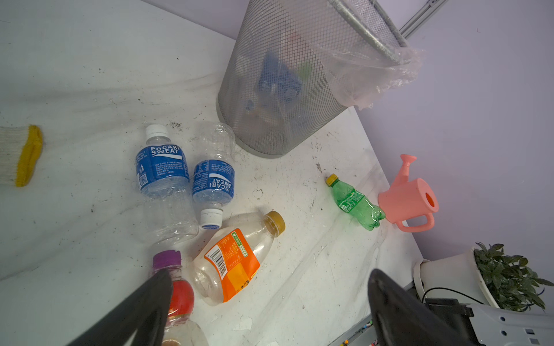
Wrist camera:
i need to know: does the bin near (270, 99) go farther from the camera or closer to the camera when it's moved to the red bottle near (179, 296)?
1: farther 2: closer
2
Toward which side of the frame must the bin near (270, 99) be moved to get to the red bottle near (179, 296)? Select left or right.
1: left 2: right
1
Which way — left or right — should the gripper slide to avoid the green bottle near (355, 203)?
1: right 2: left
2
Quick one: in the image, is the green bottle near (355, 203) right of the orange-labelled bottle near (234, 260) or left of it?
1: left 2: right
2
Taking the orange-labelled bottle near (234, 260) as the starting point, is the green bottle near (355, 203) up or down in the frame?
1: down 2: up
2
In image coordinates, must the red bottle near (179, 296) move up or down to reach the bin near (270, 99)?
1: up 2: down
1
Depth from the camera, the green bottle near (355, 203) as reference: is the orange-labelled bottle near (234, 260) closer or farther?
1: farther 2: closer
2
